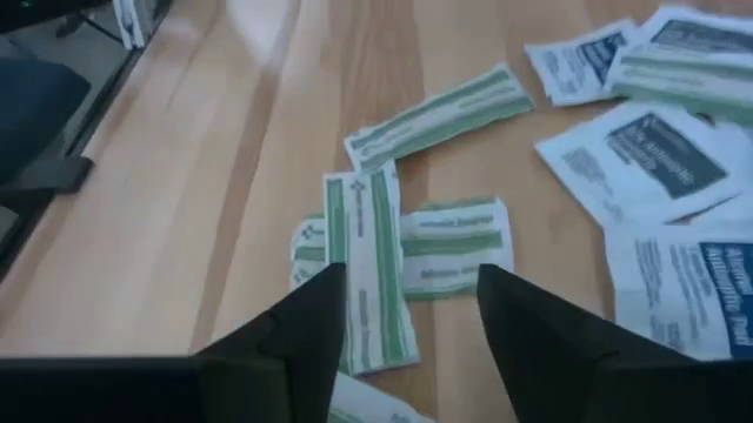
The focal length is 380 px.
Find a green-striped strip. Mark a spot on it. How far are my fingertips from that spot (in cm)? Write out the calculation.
Where the fingertips would meet: at (414, 277), depth: about 10.9 cm
Green-striped strip: at (498, 112), depth: about 17.3 cm
Ahead = object depth - fingertip depth = 17.3 - 10.9 = 6.4 cm
Right of the fingertips: about 4.5 cm
Down from the fingertips: about -6.4 cm
Total distance = sqrt(ahead^2 + right^2 + down^2) = sqrt(6.4^2 + 4.5^2 + (-6.4)^2) = 10.1 cm
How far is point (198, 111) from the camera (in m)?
0.24
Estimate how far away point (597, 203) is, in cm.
13.8
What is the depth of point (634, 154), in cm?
14.4
